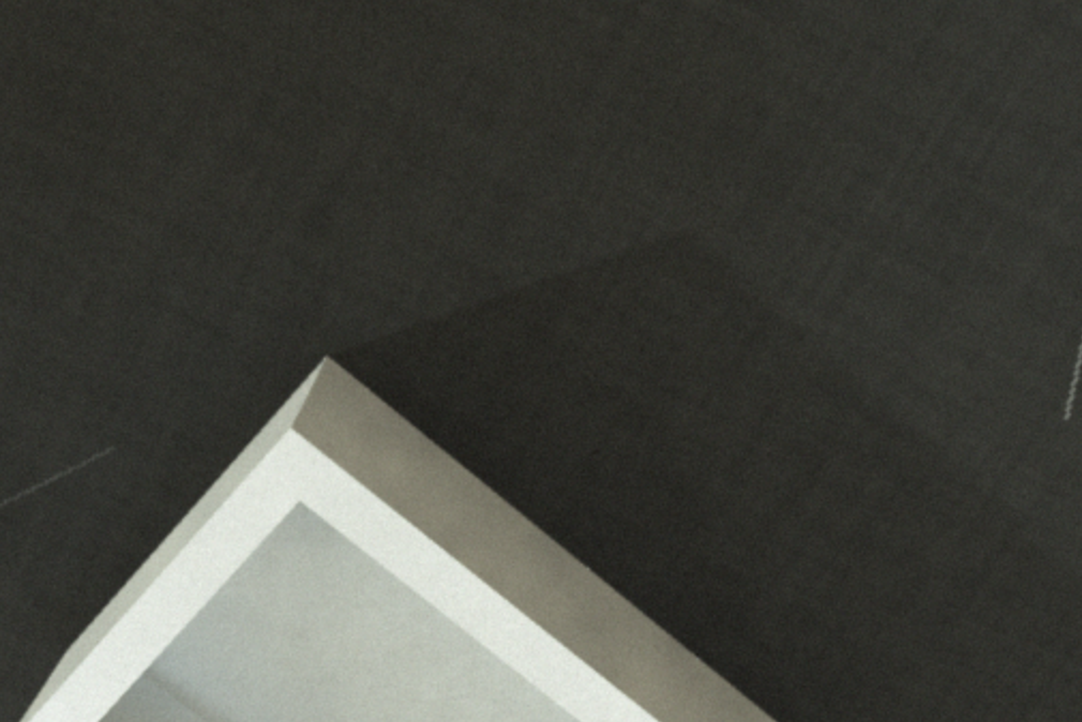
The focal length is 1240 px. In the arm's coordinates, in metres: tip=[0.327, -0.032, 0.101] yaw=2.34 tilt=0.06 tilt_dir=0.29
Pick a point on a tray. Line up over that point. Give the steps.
Tray: at (386, 680)
Spot straight below the gripper: (523, 337)
Offset right in the picture ≈ -0.021 m
Offset up in the picture ≈ -0.053 m
Picture right, in the arm's axes = (cos(yaw), sin(yaw)) = (cos(2.34), sin(2.34)) = (-0.696, 0.718)
Picture up, in the arm's axes = (-sin(yaw), cos(yaw)) = (-0.718, -0.696)
Move = offset right × picture right + offset up × picture up = -0.021 × (-0.696, 0.718) + (-0.053) × (-0.718, -0.696) = (0.053, 0.022) m
Goal = tip + move = (0.327, -0.032) + (0.053, 0.022) = (0.380, -0.010) m
Length of the move = √(0.053² + 0.022²) = 0.057 m
Lined up before moving (within 0.02 m)? 0.057 ≥ 0.02, so no
